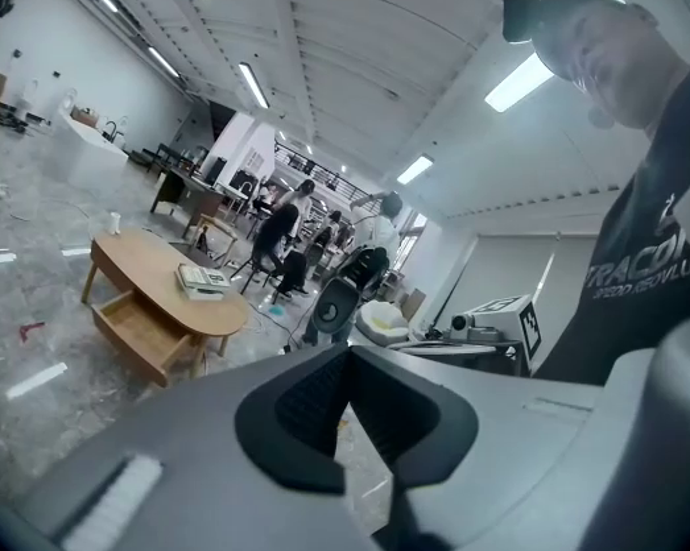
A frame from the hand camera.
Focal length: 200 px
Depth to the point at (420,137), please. About 2242 millimetres.
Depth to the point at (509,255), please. About 2621 millimetres.
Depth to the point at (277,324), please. About 1991 millimetres.
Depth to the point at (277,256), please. About 1998 millimetres.
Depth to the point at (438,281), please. About 3932 millimetres.
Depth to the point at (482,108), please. About 1307 millimetres.
